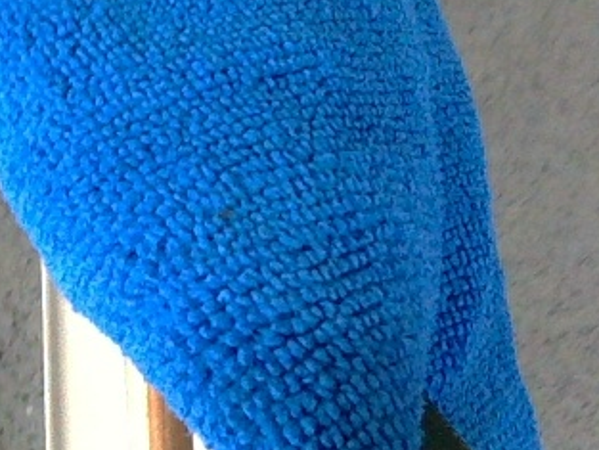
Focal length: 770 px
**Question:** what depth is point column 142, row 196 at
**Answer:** 8cm.

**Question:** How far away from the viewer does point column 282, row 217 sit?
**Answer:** 8cm.

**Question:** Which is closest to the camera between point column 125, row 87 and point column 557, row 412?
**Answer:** Point column 125, row 87.

